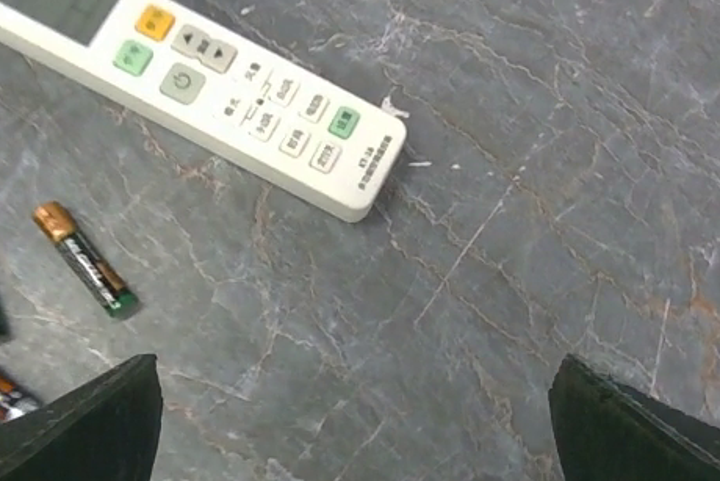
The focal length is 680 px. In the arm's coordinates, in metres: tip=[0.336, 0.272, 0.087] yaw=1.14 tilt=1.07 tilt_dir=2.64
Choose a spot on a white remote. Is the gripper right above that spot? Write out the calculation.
White remote: at (157, 57)
Going straight down, the gripper lands at: (327, 383)
Offset right in the picture ≈ -0.058 m
Offset up in the picture ≈ 0.102 m
Picture right, in the arm's axes = (cos(yaw), sin(yaw)) = (cos(1.14), sin(1.14)) = (0.418, 0.909)
Picture up, in the arm's axes = (-sin(yaw), cos(yaw)) = (-0.909, 0.418)
Move = offset right * picture right + offset up * picture up = -0.058 * (0.418, 0.909) + 0.102 * (-0.909, 0.418) = (-0.117, -0.010) m
Goal = tip + move = (0.336, 0.272) + (-0.117, -0.010) = (0.219, 0.262) m
Distance to move = sqrt((-0.117)^2 + (-0.010)^2) = 0.117 m
Lined up (within 0.02 m)? 0.117 >= 0.02, so no
